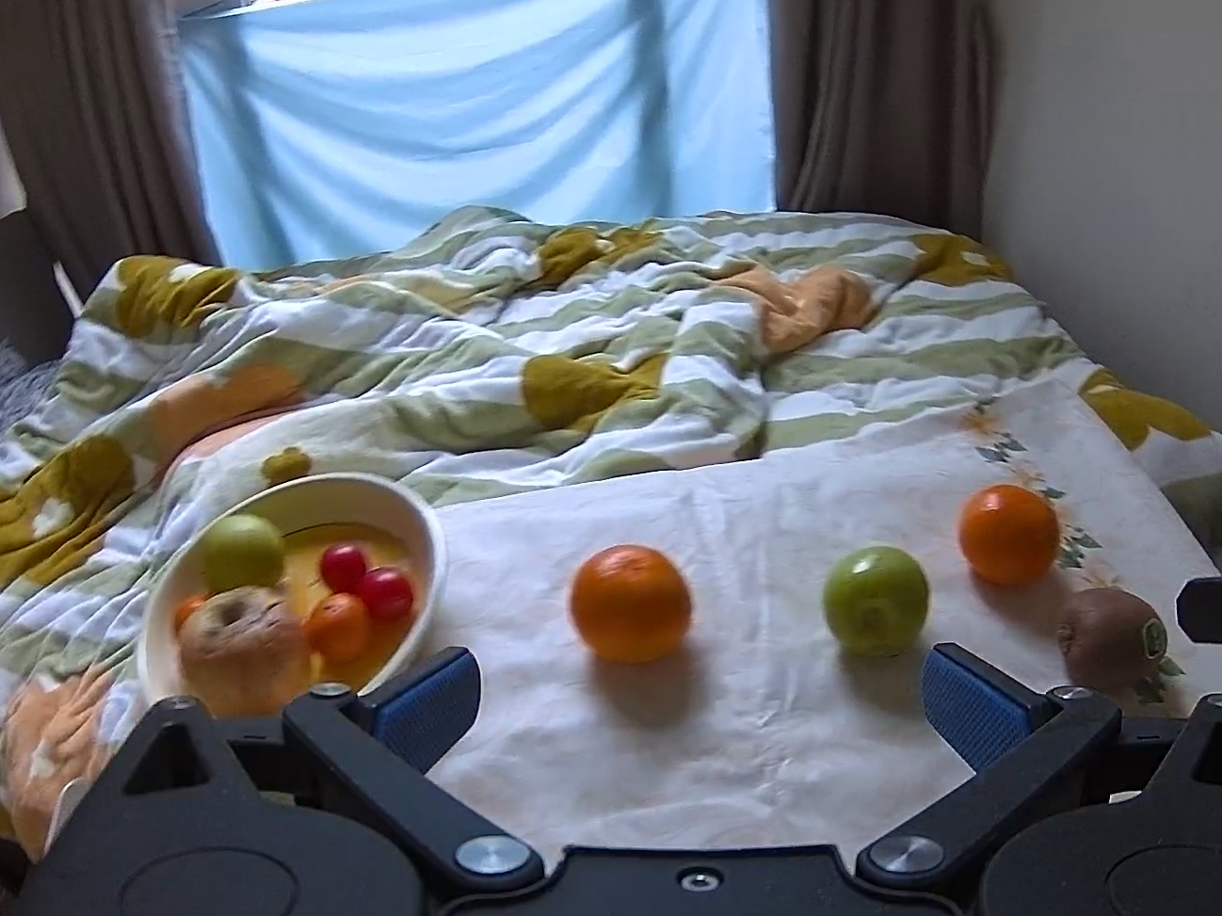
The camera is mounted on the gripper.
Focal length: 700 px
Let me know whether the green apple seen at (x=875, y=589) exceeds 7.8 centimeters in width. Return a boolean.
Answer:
False
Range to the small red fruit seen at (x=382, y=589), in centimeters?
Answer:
32.8 centimeters
